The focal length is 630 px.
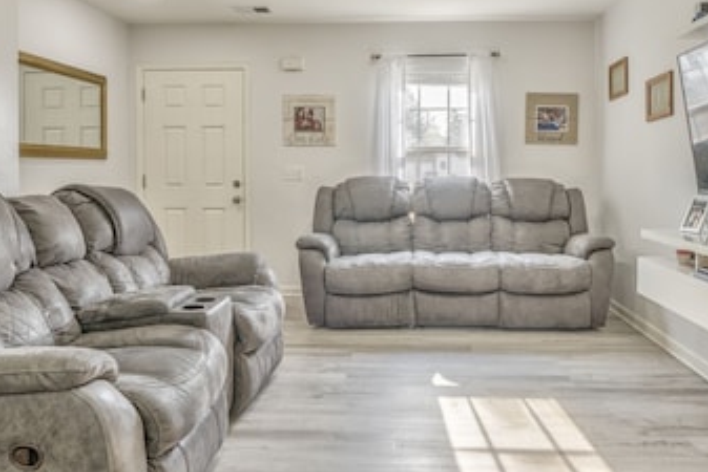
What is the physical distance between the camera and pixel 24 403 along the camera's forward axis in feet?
5.48

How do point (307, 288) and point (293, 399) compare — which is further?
point (307, 288)

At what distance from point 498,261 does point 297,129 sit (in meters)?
2.09

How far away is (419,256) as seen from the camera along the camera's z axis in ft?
15.2

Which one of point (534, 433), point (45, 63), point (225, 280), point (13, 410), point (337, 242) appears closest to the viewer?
point (13, 410)

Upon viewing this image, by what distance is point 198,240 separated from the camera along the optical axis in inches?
218

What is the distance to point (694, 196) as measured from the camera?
10.7 feet

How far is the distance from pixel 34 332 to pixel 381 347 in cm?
219

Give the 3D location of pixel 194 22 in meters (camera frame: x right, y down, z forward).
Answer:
(-1.35, -1.84, 5.31)

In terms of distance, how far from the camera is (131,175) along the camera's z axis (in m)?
5.49

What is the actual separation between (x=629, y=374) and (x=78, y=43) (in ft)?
14.0

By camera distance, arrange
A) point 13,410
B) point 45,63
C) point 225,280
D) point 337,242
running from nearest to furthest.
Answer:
point 13,410 < point 225,280 < point 45,63 < point 337,242

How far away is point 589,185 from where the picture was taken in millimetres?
5175

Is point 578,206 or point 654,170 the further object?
point 578,206

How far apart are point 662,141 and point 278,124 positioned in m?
3.06

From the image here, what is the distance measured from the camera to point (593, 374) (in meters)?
3.40

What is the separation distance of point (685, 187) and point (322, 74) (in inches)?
121

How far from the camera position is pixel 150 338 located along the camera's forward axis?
7.97ft

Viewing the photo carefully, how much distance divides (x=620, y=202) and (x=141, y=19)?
415 centimetres

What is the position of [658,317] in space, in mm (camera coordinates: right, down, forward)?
(1948, 513, 3949)

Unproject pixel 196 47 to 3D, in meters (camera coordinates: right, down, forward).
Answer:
(-1.34, -1.64, 5.38)

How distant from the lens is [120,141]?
5309 millimetres

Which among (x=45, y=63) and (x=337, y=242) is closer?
(x=45, y=63)
